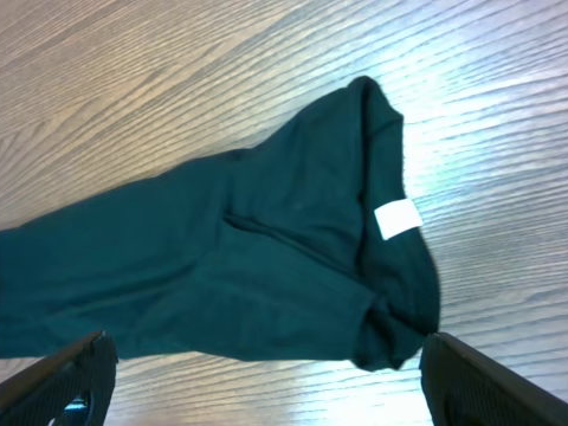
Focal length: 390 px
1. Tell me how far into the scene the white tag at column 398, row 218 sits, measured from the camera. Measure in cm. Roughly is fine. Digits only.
32
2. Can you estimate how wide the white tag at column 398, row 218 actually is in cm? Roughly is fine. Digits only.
3
